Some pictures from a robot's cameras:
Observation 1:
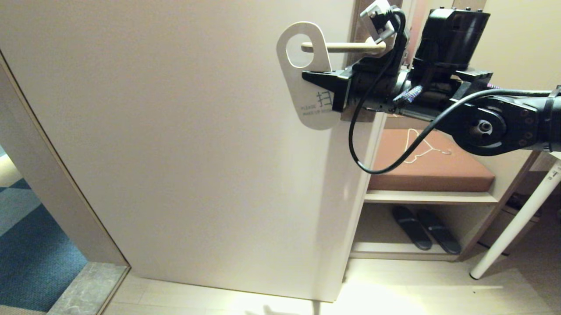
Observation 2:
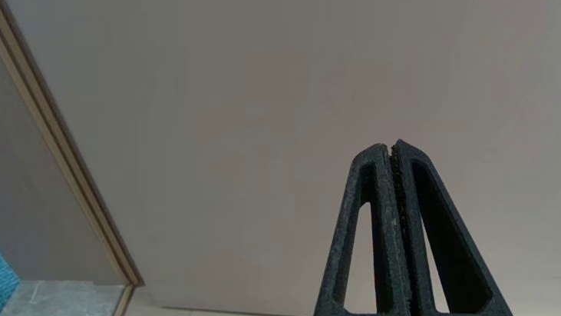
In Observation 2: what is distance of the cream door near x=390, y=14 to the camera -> 53 cm.
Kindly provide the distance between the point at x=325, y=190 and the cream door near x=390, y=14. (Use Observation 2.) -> 27 cm.
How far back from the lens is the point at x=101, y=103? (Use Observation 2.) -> 70 cm.
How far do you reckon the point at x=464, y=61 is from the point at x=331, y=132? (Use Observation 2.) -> 19 cm.
